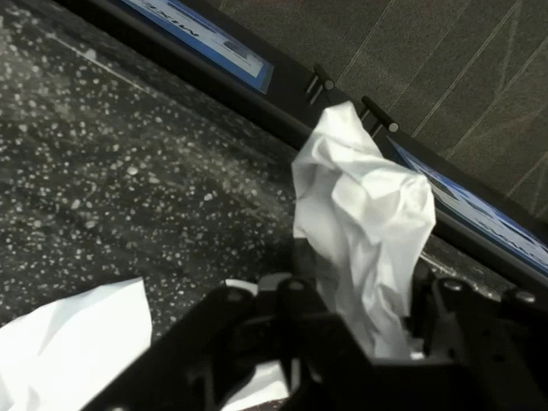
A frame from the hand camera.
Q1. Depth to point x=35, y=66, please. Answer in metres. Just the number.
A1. 0.150

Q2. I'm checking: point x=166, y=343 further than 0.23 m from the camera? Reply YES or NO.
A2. NO

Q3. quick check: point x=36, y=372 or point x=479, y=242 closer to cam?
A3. point x=36, y=372

